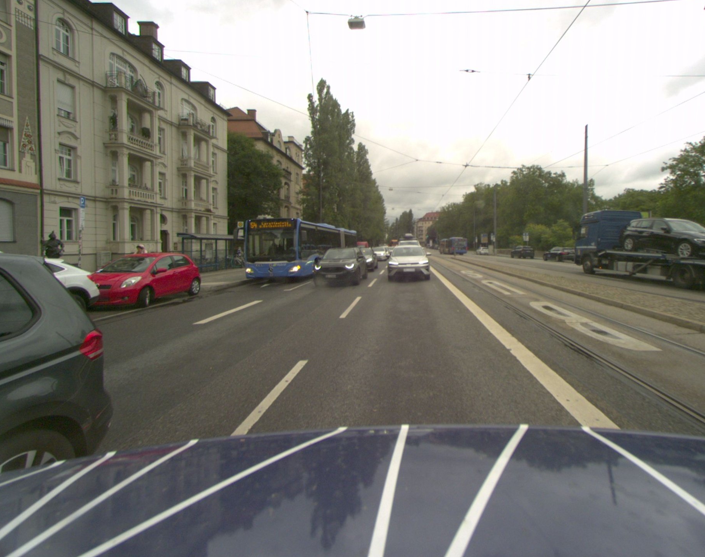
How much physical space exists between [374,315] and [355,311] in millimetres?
674

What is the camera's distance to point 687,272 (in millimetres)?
10266

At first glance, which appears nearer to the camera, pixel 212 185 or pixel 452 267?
pixel 452 267

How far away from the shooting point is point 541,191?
64.4 metres

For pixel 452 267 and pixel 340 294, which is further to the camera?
pixel 452 267

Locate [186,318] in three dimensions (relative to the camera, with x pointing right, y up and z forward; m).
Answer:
(-4.03, -0.97, 9.72)

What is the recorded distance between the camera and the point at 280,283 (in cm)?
1775

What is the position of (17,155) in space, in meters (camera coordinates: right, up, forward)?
(-17.27, 6.56, 20.98)

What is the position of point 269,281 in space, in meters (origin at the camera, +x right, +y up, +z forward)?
(-3.43, -0.08, 16.12)

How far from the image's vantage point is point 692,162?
40.0 m

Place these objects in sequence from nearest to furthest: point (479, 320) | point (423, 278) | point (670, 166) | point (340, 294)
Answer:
point (479, 320)
point (340, 294)
point (423, 278)
point (670, 166)

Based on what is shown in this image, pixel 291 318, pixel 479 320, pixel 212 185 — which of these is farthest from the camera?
pixel 212 185

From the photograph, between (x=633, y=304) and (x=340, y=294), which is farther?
(x=340, y=294)

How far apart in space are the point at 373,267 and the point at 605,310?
14043 millimetres

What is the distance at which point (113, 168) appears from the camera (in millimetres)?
26987

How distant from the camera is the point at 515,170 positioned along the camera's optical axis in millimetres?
69672

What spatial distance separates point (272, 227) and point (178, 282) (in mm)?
4920

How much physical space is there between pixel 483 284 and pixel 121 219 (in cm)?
2477

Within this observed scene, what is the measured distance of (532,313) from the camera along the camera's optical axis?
7.56 metres

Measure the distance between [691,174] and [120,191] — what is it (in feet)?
206

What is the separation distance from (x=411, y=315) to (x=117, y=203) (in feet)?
84.2

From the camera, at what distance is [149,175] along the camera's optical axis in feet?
98.9

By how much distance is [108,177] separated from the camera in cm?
2635
